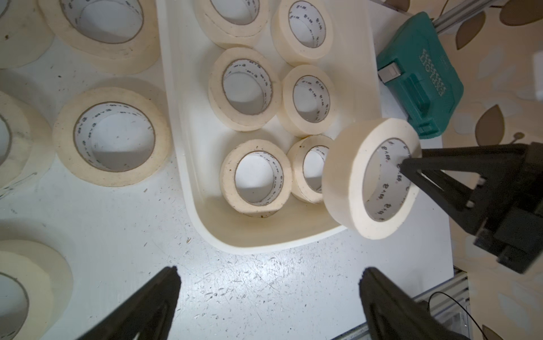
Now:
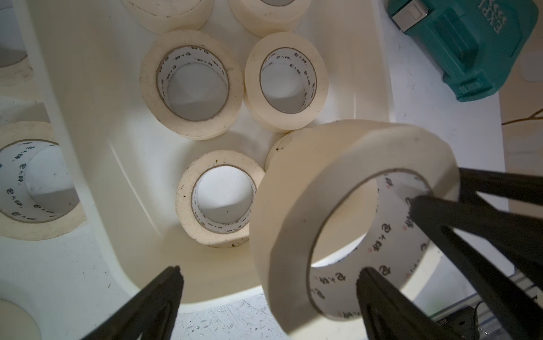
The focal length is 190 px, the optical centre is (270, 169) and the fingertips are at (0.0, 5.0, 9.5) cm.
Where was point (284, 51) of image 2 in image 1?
[310, 78]
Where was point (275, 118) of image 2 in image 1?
[301, 123]
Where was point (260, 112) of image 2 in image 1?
[290, 117]
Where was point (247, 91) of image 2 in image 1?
[283, 100]
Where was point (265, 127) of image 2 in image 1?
[288, 130]
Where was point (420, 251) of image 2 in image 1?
[406, 191]
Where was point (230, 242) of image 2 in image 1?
[260, 213]
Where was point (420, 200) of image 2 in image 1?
[406, 160]
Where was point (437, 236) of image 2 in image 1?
[415, 178]
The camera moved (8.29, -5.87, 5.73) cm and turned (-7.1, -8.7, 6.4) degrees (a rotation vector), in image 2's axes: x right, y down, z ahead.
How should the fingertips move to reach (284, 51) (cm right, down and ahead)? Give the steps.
Match in image 1: (310, 78)
Lens distortion: small
Without the rotation = (310, 78) rotated by (7.1, 8.7, -6.4) degrees = (332, 36)
Disparity in x = 332 - 284 = 48 px
Pixels from centre = 332 - 270 = 62 px
Depth = (focal length * move right - pixels from centre * move ahead) / disparity = (190 * 8.29 - 62 * 5.73) / 48 = (1575.1 - 355.26) / 48 = 1219.84 / 48 = 25.4 cm
Right of the camera ~ 1.9 cm
Down from the camera ~ -14.8 cm
From the fingertips = (right, down, depth) - fingertips = (1.9, -14.8, 25.4) - (0.0, 5.0, 9.5) = (1.9, -19.8, 15.9) cm
Between the fingers? no
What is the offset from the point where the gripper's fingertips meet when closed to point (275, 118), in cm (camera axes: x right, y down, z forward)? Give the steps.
Match in image 1: (301, 123)
Lens distortion: small
Without the rotation = (301, 123) rotated by (7.1, 8.7, -6.4) degrees = (326, 90)
Disparity in x = 326 - 275 = 51 px
Pixels from centre = 326 - 270 = 56 px
Depth = (focal length * move right - pixels from centre * move ahead) / disparity = (190 * 8.29 - 56 * 5.73) / 51 = (1575.1 - 320.88) / 51 = 1254.22 / 51 = 24.6 cm
Right of the camera ~ 0.7 cm
Down from the camera ~ -6.3 cm
From the fingertips = (right, down, depth) - fingertips = (0.7, -6.3, 24.6) - (0.0, 5.0, 9.5) = (0.7, -11.3, 15.1) cm
Between the fingers? no
